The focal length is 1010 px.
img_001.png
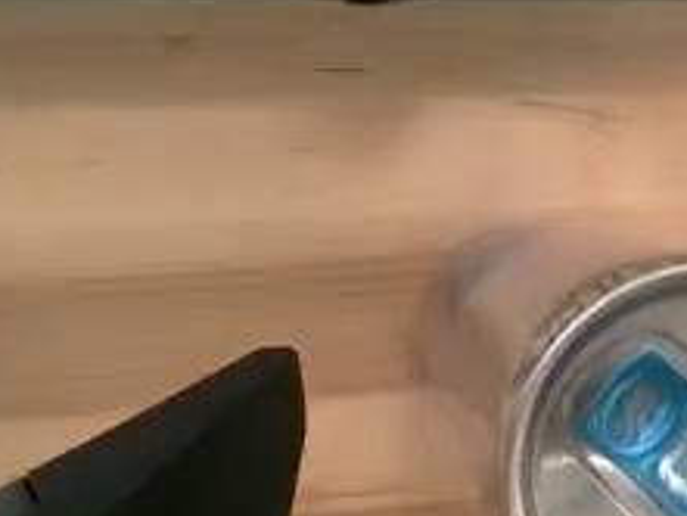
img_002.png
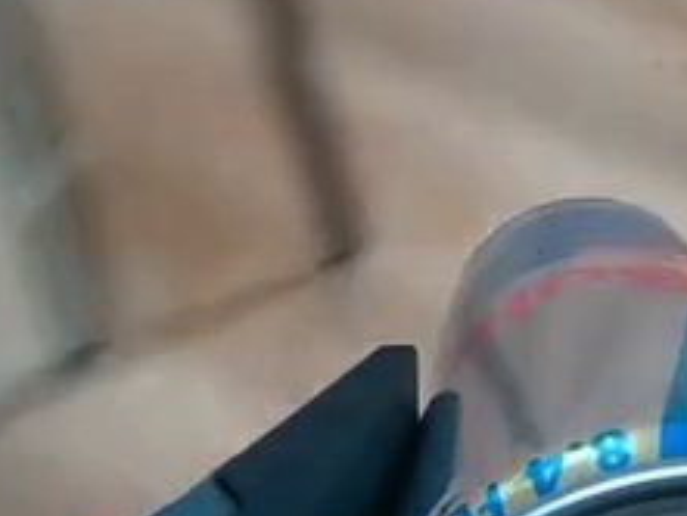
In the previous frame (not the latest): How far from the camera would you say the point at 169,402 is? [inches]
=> The distance between the camera and the point at 169,402 comes out to 4in.
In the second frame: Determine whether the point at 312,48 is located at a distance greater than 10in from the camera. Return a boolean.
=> True
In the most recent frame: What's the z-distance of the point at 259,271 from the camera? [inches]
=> The point at 259,271 sits 14in from the camera.
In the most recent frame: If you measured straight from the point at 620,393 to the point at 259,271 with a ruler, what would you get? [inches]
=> Measured in 3D, the distance from the point at 620,393 to the point at 259,271 is 11in.
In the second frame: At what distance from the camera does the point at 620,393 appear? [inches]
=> The range from the camera to the point at 620,393 is 3in.
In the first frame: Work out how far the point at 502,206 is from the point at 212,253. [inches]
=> The 3D distance between the point at 502,206 and the point at 212,253 comes to 3in.
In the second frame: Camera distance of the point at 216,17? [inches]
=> The camera is separated from the point at 216,17 by 13in.
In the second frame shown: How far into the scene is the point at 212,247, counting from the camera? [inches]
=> In camera coordinates, the point at 212,247 has a depth of 14in.
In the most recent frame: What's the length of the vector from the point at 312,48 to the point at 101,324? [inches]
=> From the point at 312,48 to the point at 101,324 it is 5in.
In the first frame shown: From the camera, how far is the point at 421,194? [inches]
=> The point at 421,194 has a depth from the camera of 10in.
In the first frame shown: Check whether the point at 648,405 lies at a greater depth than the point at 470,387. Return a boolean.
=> False
